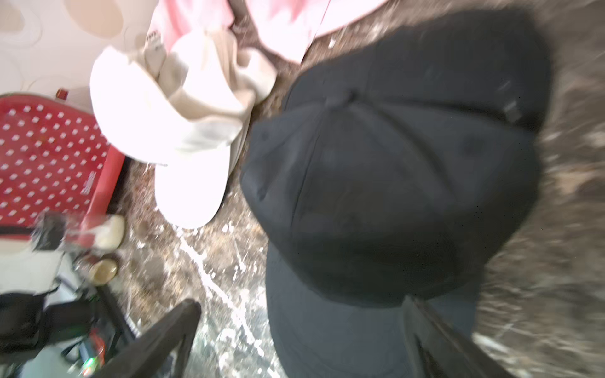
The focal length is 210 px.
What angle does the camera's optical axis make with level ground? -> 58 deg
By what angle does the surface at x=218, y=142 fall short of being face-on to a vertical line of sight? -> 72 deg
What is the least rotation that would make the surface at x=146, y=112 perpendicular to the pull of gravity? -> 19 deg
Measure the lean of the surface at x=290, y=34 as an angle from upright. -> 34 deg
